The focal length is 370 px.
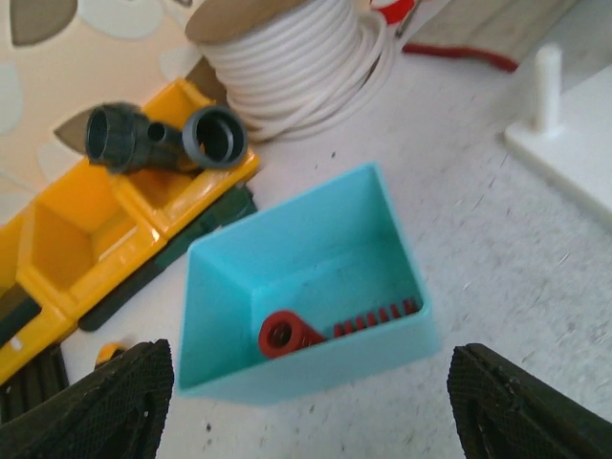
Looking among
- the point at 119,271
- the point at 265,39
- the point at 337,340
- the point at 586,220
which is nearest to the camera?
the point at 337,340

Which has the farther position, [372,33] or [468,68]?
[372,33]

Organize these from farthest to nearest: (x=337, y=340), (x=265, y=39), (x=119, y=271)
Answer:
1. (x=119, y=271)
2. (x=265, y=39)
3. (x=337, y=340)

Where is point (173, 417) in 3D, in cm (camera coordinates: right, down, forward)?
(-10.3, 13.7, 27.6)

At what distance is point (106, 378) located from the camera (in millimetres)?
69

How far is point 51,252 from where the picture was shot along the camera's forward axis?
0.385m

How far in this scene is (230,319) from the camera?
10.38 inches

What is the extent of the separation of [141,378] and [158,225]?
0.298m

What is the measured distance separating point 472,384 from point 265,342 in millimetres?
146

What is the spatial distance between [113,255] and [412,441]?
0.997ft

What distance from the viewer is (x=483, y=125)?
29.6 centimetres

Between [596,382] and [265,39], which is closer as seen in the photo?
[596,382]

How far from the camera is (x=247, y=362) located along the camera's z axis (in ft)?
0.854

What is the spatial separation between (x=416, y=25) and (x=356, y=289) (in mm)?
319

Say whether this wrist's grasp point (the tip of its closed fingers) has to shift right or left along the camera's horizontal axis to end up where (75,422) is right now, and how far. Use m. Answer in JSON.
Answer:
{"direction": "left", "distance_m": 0.038}

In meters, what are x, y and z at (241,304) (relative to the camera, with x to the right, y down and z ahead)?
(-0.054, 0.054, 0.284)

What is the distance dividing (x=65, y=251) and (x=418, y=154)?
0.383m

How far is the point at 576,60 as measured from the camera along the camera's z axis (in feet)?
0.944

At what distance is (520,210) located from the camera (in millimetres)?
243

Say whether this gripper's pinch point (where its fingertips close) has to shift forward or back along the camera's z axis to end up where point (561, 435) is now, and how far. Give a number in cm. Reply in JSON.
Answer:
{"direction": "back", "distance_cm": 4.0}

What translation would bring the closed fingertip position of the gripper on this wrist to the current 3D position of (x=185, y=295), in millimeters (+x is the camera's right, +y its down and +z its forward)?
(-78, 4, 134)

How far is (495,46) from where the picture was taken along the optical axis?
0.315 m

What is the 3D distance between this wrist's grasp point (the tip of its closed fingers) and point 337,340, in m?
0.083

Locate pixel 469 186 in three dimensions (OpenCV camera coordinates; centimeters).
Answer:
(11.4, -3.4, 27.1)

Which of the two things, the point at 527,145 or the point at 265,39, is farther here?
the point at 265,39

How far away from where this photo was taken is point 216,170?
334 mm

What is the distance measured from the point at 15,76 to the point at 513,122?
18.64 inches
